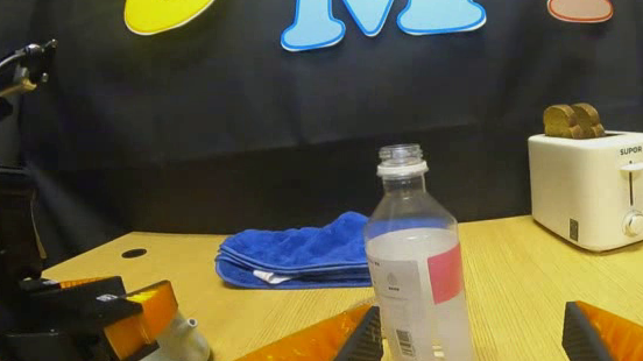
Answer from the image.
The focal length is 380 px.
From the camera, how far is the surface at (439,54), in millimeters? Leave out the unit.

553

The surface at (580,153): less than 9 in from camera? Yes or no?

no

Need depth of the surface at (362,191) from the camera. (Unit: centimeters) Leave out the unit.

63.6

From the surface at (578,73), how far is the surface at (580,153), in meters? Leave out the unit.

0.263

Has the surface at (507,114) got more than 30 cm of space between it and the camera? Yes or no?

yes

